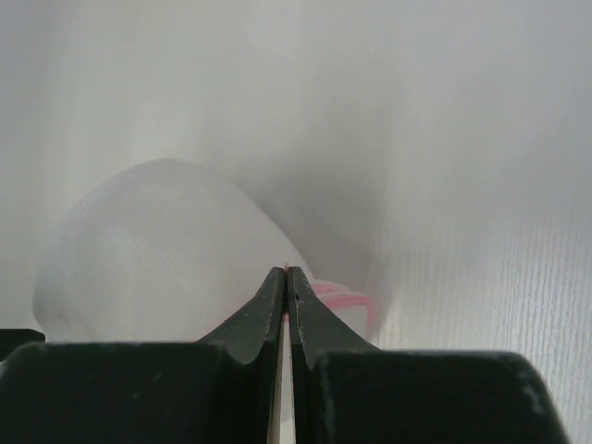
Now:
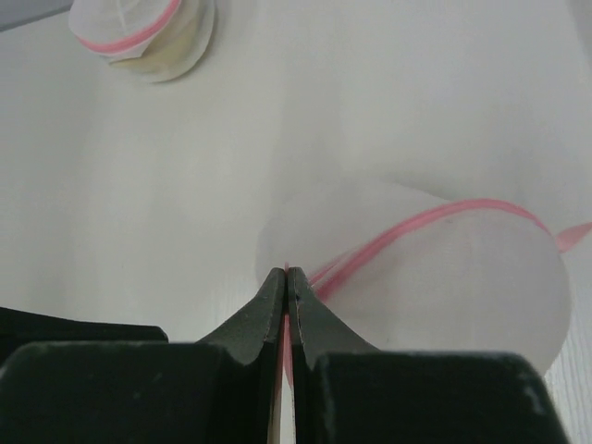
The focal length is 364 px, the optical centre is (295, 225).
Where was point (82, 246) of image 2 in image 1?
[41, 177]
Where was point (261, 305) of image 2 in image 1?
on the gripper
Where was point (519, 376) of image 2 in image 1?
on the gripper
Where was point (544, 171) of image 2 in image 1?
out of view
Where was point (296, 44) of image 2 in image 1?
out of view
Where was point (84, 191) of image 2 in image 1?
[42, 112]
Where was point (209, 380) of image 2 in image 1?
on the gripper
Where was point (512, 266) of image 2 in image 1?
[564, 246]
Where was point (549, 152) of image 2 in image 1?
out of view
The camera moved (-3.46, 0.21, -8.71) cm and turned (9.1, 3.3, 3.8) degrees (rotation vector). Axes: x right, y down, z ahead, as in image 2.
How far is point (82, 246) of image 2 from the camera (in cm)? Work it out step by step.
Match in image 1: (41, 177)
Lens distortion: small
Corrected for the turn = (41, 177) rotated by (-9.1, -3.3, -3.8) degrees = (9, 253)
Disparity in x = 9 - 82 = -73 px
Pixels from centre = 9 - 295 = -286 px
Depth = (focal length * move right - pixels from centre * move ahead) / disparity = (364 * (-3.46) - (-286) * (-8.71)) / (-73) = (-1259.44 - 2491.06) / (-73) = -3750.5 / (-73) = 51.4 cm
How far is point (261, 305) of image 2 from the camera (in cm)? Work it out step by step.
Match in image 1: it moves with the camera, so can't triangulate
Estimated depth ≈ 10.2 cm
